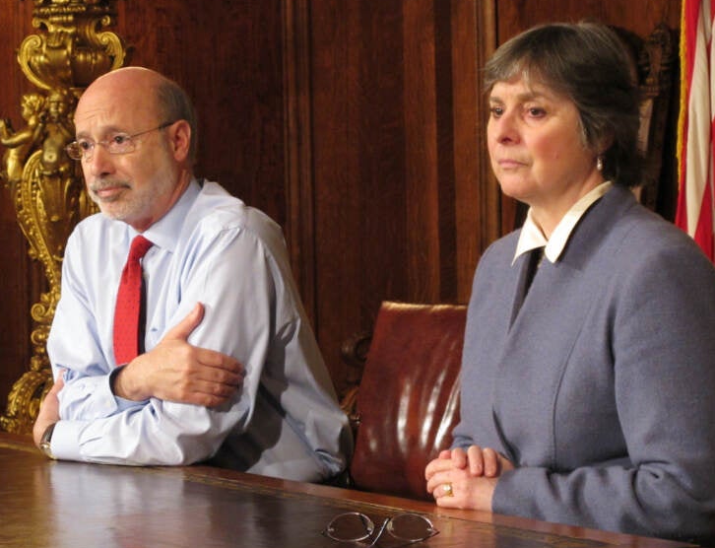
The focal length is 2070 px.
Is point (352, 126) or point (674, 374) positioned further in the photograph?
point (352, 126)

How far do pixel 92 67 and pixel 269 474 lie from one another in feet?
9.87

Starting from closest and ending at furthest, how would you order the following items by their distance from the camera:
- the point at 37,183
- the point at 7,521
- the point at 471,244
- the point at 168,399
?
the point at 7,521, the point at 168,399, the point at 37,183, the point at 471,244

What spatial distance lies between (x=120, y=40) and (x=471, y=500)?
4.02 meters

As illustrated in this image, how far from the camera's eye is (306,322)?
442 centimetres

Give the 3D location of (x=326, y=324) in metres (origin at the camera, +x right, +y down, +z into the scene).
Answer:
(-0.14, 0.23, 9.38)

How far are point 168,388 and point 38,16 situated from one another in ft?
10.7

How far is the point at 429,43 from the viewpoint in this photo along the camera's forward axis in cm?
859

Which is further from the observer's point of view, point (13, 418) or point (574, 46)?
point (13, 418)

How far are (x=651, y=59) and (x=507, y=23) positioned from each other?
4.16 ft

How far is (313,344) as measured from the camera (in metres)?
4.43

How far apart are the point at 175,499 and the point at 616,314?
0.75 meters

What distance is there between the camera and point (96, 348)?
4642 mm

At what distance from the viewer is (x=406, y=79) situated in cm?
884

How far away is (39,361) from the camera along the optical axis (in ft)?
23.3

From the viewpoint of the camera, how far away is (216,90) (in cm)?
930

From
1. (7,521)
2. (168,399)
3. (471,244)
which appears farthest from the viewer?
(471,244)

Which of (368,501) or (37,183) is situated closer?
(368,501)

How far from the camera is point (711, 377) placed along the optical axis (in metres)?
3.04

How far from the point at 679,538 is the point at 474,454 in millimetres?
401

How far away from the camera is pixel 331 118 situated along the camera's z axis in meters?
9.29

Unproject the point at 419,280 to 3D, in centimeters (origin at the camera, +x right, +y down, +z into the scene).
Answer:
(26, 3, 891)

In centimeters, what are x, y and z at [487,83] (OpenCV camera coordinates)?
(23, -33, 362)
